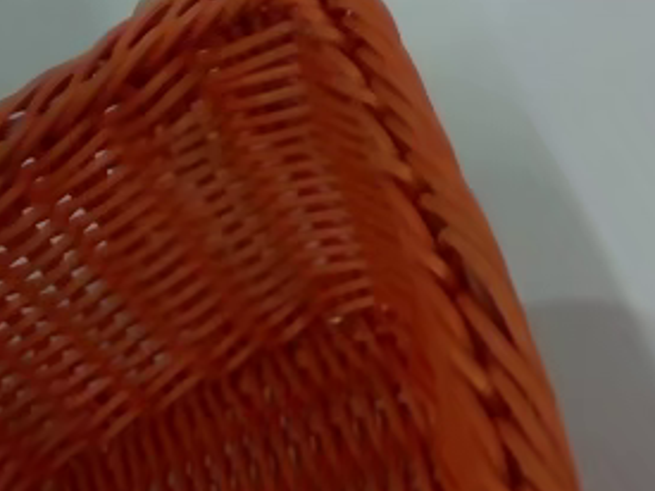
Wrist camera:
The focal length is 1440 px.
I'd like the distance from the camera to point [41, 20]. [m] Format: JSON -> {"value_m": 0.553}
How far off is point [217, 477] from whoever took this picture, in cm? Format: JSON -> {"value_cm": 38.7}
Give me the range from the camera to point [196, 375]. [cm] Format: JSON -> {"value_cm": 40.9}
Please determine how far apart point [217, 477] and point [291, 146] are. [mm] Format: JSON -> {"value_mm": 92}
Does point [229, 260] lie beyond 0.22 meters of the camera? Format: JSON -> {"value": true}
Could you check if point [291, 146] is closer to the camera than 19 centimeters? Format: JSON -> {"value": false}
